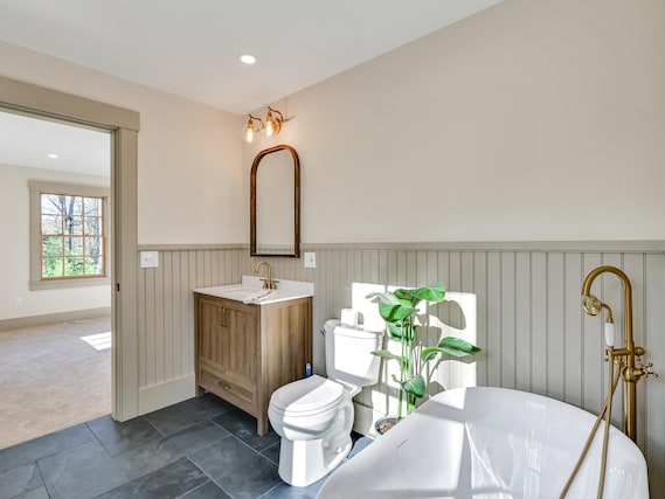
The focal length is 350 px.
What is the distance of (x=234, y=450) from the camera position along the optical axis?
7.02 ft

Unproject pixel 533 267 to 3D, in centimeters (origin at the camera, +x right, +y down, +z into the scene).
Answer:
(95, 8, 165)

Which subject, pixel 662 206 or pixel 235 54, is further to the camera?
pixel 235 54

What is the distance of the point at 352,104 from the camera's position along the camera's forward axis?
237 centimetres

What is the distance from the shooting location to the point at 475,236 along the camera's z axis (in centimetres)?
184

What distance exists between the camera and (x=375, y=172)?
2.25 m

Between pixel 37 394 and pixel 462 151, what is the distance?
3.73 m

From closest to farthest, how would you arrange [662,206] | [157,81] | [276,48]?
[662,206] < [276,48] < [157,81]

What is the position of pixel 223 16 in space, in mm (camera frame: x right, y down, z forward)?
(-577, -1235, 1876)

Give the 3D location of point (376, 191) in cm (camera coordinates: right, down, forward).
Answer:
(28, -37, 225)

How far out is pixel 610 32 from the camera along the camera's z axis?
1.45m

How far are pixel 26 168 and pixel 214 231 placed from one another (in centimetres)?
420

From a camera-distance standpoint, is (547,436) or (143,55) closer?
(547,436)

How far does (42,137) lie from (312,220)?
347 centimetres

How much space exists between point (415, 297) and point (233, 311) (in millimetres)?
1343

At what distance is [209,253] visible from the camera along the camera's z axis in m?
3.07

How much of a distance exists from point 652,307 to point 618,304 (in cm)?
10

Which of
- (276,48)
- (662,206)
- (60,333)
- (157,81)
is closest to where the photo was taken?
(662,206)

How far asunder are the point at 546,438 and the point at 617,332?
52cm

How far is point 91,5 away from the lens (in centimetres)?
178

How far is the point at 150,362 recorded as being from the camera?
8.84 feet

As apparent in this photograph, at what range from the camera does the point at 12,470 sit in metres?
1.96

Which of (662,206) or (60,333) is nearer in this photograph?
(662,206)
